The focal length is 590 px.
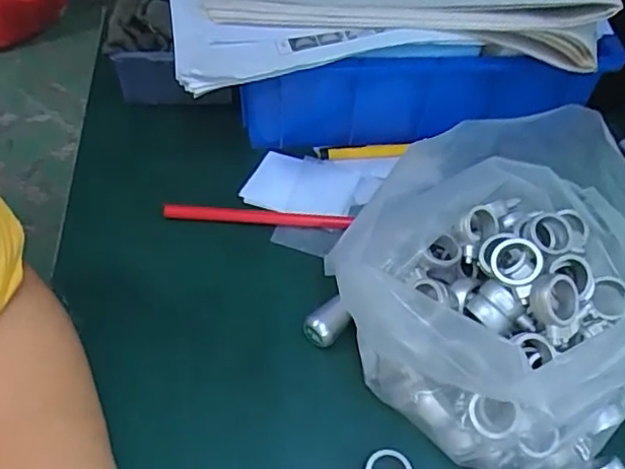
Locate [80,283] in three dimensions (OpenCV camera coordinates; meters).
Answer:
(-0.155, 0.033, 0.394)

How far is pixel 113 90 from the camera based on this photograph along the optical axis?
492mm

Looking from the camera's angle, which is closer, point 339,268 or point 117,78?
point 339,268

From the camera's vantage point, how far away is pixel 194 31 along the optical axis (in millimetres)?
431

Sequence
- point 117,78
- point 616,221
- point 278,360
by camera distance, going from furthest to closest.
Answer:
point 117,78 > point 278,360 > point 616,221

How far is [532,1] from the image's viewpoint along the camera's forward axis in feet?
1.210

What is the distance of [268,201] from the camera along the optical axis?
1.424 ft

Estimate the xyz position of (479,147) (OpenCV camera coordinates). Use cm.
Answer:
(9.7, -5.1, 34.2)

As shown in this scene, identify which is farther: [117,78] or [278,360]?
[117,78]

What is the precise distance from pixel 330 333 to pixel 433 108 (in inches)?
7.71

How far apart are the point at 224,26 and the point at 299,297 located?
0.199 m

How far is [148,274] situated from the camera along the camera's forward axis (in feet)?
1.320

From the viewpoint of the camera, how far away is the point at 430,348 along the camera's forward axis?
0.297 metres

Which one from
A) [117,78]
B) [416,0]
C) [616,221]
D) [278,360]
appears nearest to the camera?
[616,221]

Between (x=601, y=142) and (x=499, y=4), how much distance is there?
12.1 centimetres

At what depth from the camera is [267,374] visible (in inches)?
14.07

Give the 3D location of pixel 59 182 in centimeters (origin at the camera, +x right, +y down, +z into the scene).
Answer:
(-68.2, -14.0, 159.5)

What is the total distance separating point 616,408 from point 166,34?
415 millimetres

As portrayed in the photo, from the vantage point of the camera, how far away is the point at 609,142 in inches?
12.55

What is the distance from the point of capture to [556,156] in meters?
0.344

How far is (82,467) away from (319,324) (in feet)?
0.495

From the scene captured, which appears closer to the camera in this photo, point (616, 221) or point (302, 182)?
point (616, 221)

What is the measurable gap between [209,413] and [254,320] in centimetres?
6.4
